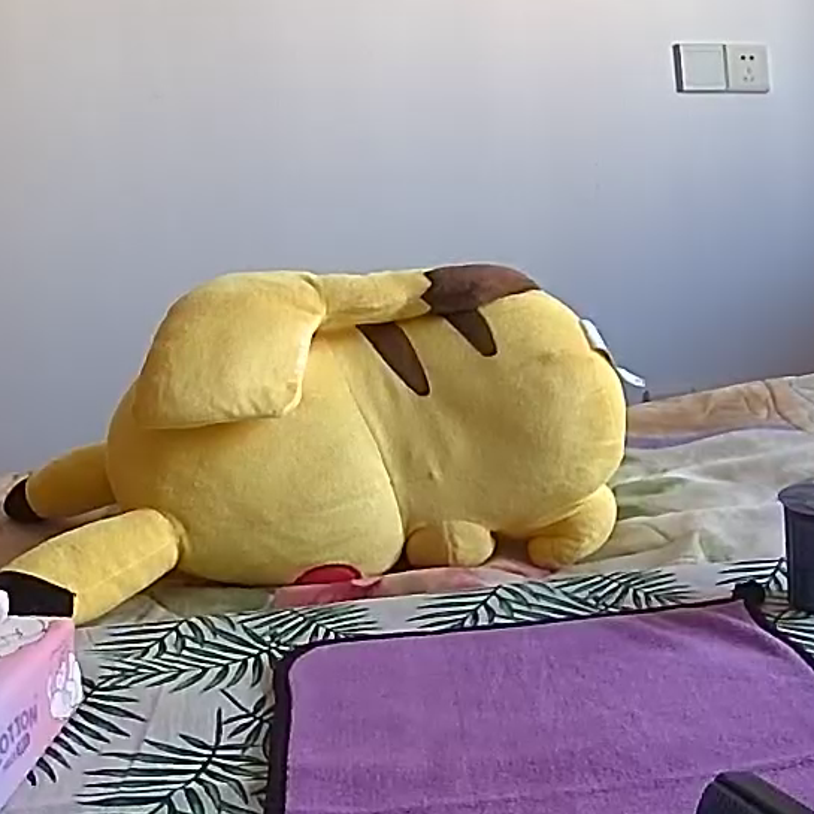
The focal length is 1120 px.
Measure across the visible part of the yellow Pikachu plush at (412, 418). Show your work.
Real span: about 48.6 cm
Opposite edges: (55, 459), (637, 393)
Span in pixels = sqrt((637 - 55)^2 + (459 - 393)^2) = 586 px
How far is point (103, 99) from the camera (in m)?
1.68
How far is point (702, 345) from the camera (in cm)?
184.8
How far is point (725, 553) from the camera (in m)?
0.79
